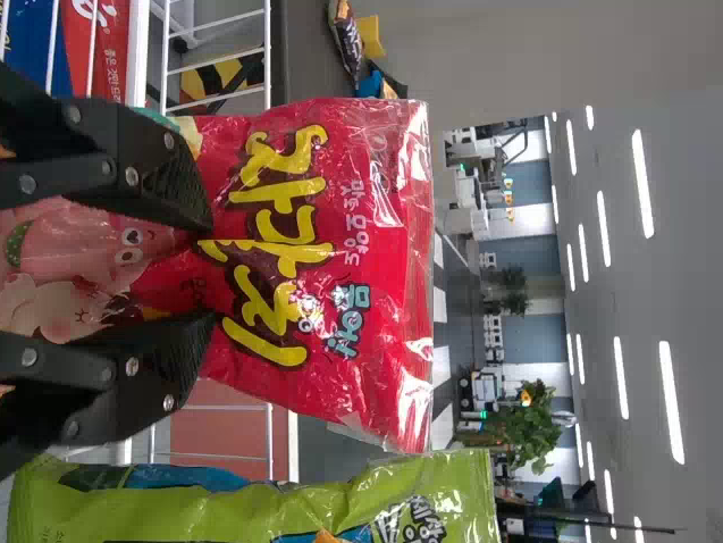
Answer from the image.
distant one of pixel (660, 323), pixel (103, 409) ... Pixel (660, 323).
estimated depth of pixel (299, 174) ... 15cm.
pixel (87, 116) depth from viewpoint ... 11cm.
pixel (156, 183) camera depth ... 13cm.
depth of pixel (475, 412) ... 666cm.
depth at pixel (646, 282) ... 477cm.
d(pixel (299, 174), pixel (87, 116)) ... 6cm.
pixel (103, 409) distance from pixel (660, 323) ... 538cm.
